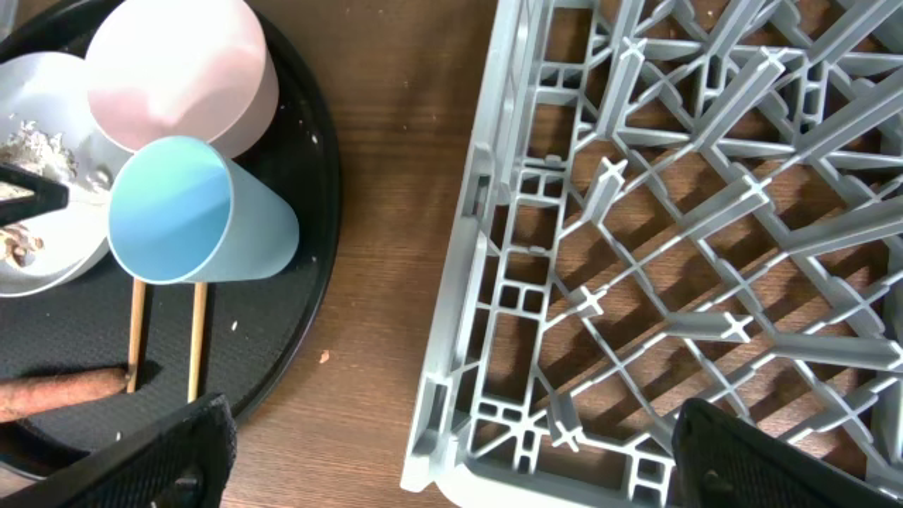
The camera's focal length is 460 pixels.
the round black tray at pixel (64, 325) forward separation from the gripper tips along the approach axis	8.2 inches
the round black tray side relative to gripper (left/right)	left
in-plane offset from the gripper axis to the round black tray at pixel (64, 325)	11.2 inches left and 4.6 inches down
